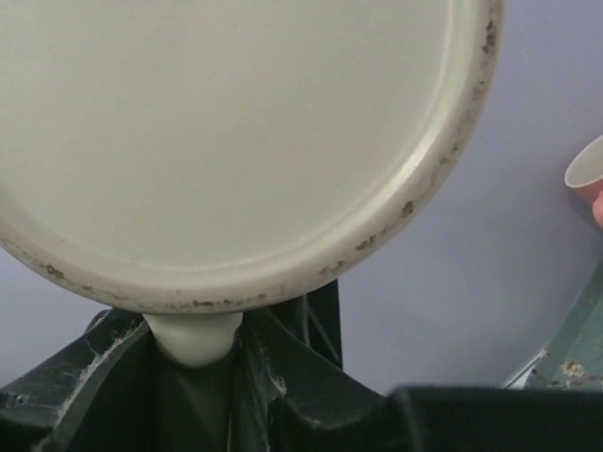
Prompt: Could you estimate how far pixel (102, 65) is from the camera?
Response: 87 mm.

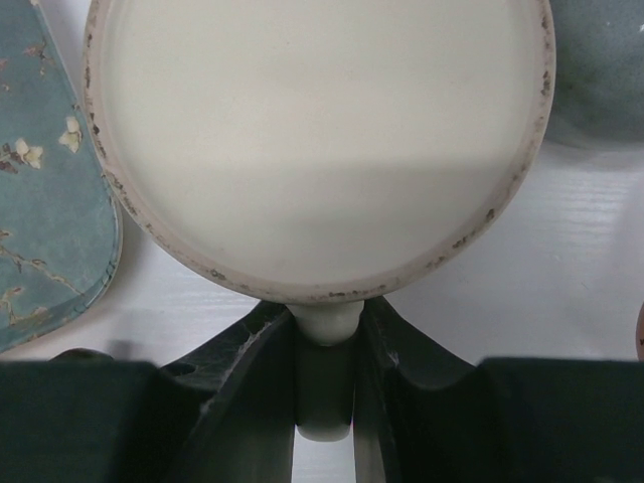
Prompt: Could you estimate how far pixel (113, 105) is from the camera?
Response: 93 mm.

